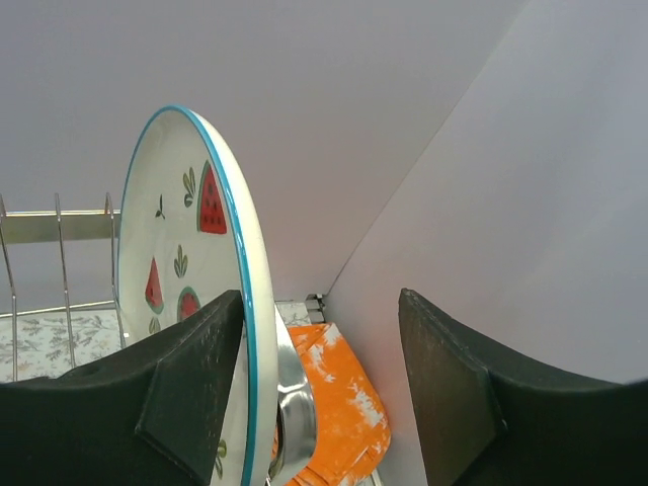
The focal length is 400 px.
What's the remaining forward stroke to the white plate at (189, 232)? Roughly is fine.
5 cm in the pointing direction.
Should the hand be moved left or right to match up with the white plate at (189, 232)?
Looks like left.
